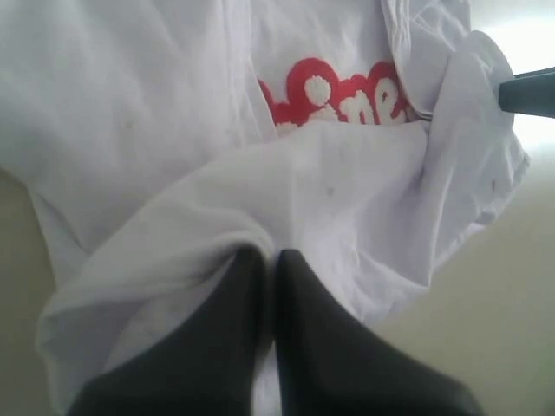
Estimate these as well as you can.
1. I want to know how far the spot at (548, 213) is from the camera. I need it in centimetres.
about 53.0 centimetres
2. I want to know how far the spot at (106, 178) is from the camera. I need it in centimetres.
about 17.0 centimetres
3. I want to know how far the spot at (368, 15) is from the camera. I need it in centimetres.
about 29.4 centimetres
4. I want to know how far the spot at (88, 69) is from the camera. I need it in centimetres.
about 16.8 centimetres
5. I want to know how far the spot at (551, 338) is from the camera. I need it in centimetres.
about 51.0 centimetres
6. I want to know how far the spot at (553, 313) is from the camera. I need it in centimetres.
about 51.7 centimetres
